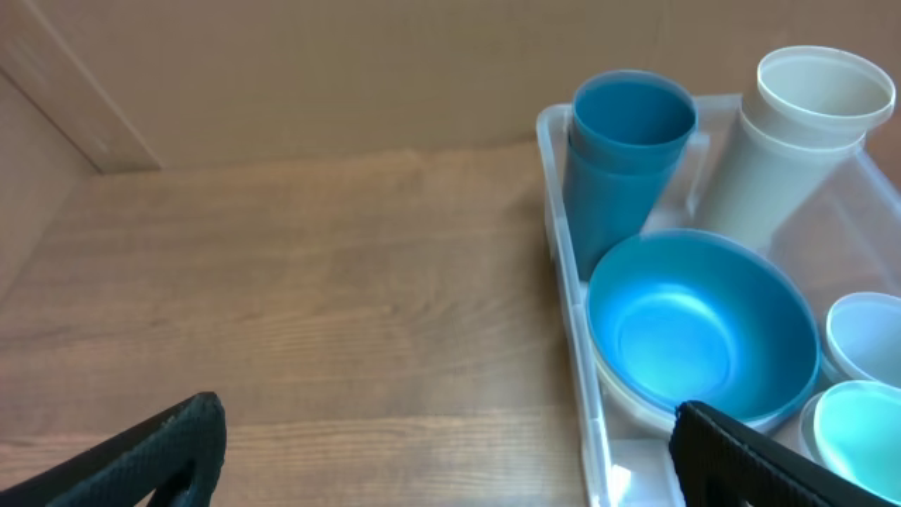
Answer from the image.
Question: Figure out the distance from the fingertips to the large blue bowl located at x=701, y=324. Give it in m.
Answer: 0.403 m

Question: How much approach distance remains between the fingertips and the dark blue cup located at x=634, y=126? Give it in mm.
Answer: 314 mm

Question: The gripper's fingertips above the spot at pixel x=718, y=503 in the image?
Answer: Yep

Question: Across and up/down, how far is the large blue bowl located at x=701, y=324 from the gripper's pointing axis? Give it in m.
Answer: 0.232 m right and 0.172 m down

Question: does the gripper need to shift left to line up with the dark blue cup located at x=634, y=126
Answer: Nope

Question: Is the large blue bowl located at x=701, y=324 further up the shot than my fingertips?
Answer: Yep

